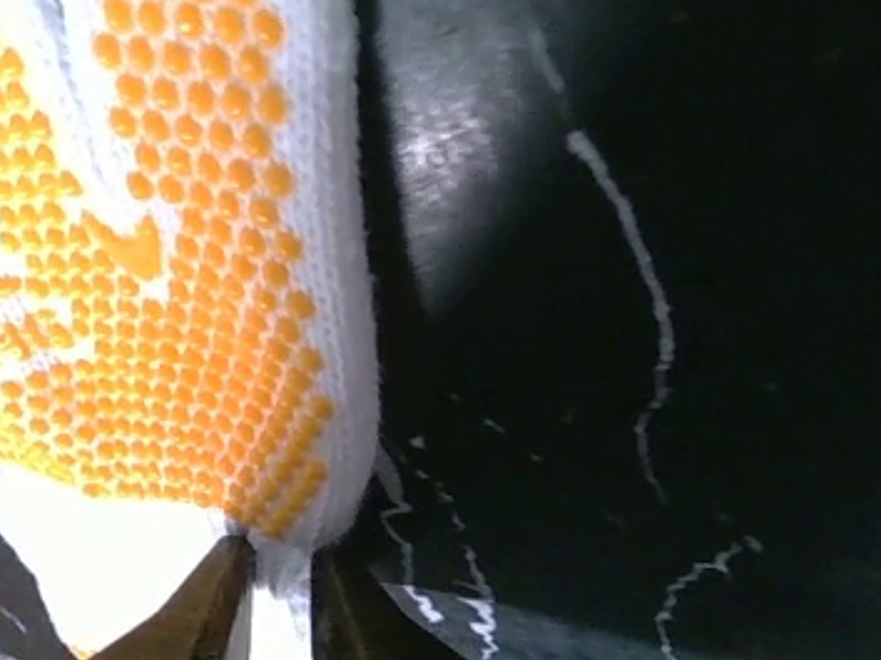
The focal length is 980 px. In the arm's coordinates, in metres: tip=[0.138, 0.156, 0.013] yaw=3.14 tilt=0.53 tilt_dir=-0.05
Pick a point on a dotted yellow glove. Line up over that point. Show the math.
Dotted yellow glove: at (75, 140)
Where the gripper would land: (296, 535)
Offset right in the image ≈ -0.025 m
Offset up in the image ≈ 0.065 m
Image right, in the arm's axes = (cos(yaw), sin(yaw)) = (cos(3.14), sin(3.14)) = (-1.000, 0.002)
Image up, in the arm's axes = (-sin(yaw), cos(yaw)) = (-0.002, -1.000)
Move = offset right · image right + offset up · image up = -0.025 · (-1.000, 0.002) + 0.065 · (-0.002, -1.000) = (0.025, -0.065) m
New position = tip + move = (0.138, 0.156) + (0.025, -0.065) = (0.163, 0.091) m
Distance to move = √(0.025² + (-0.065)²) = 0.070 m
Lined up before the move (within 0.02 m)? 0.070 ≥ 0.02, so no
